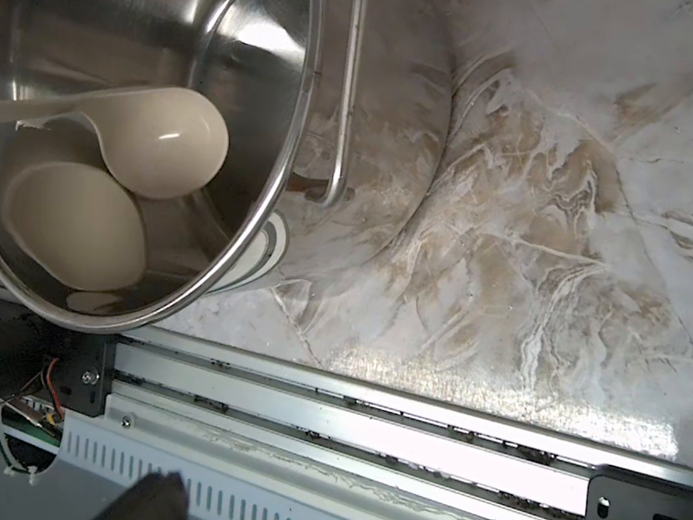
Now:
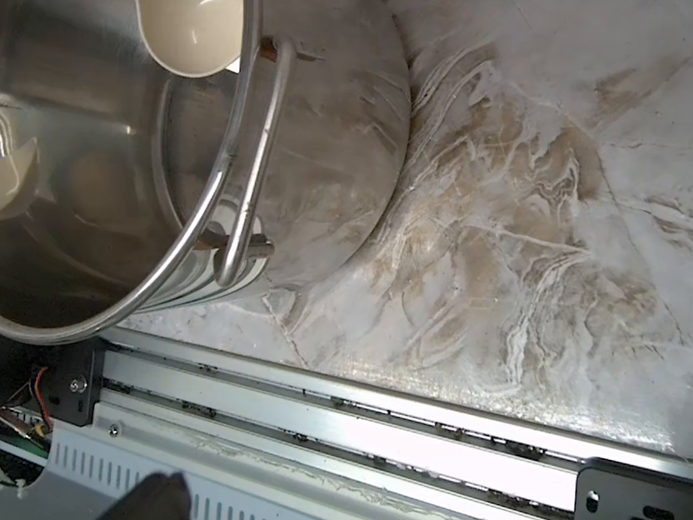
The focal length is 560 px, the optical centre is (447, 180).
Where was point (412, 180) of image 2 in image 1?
[433, 186]
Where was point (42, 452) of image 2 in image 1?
[54, 440]
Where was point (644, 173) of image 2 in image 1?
[662, 188]
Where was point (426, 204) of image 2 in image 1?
[442, 210]
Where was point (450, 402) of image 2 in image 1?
[463, 406]
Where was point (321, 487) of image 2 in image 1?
[334, 484]
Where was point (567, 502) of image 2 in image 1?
[578, 506]
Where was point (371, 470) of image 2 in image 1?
[384, 469]
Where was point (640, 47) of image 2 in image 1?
[661, 61]
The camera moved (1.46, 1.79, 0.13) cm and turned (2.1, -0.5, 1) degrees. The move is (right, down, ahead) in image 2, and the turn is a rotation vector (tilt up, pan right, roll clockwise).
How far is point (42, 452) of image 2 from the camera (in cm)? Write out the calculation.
Same point in image 1: (54, 440)
Lens distortion: small, but non-square pixels can throw off triangulation
Depth ~ 50.9 cm
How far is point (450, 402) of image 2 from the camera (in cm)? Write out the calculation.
Same point in image 1: (463, 406)
Lens distortion: small, but non-square pixels can throw off triangulation
Depth ~ 36.4 cm
